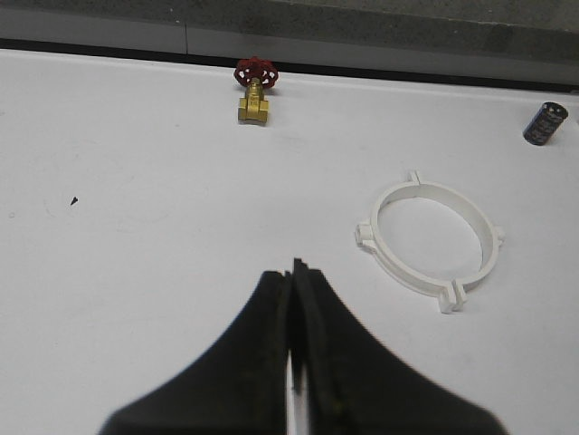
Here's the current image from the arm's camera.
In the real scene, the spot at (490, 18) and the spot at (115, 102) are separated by 18.0 inches, point to point.
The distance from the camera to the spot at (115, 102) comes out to 20.1 inches.
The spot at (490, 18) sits 21.4 inches from the camera.
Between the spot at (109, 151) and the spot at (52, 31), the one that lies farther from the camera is the spot at (52, 31).
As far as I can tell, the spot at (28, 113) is 19.0 inches from the camera.
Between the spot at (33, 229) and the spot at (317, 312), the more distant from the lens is the spot at (33, 229).
